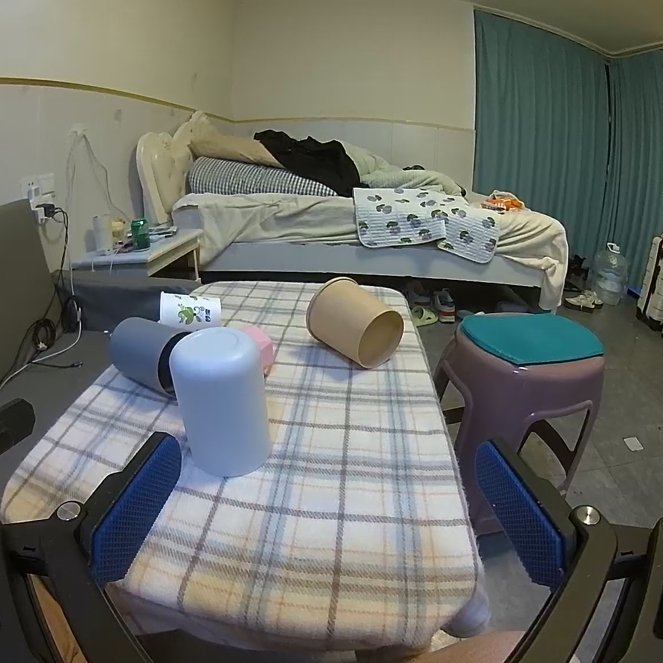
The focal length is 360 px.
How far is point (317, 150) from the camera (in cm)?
168.8
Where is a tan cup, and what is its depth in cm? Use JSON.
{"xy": [356, 322], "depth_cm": 38.1}
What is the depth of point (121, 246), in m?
1.161
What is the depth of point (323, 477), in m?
0.261
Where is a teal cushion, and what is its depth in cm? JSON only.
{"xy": [531, 339], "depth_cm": 58.0}
